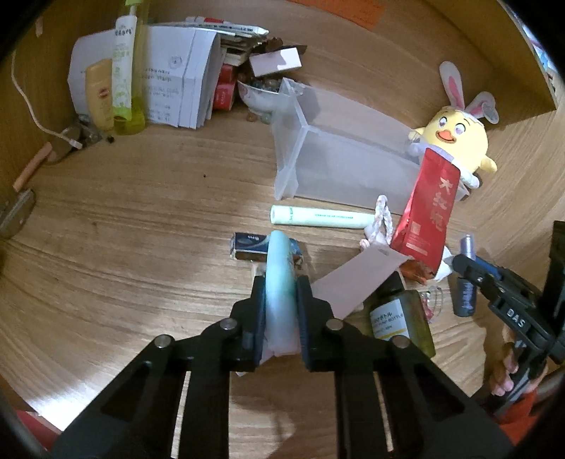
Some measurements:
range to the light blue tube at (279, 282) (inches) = 4.2
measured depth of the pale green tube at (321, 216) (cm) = 18.8
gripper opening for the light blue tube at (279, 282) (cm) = 1.5
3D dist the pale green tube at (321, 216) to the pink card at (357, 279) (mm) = 68
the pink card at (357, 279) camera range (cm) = 13.9
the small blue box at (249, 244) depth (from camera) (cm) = 15.3
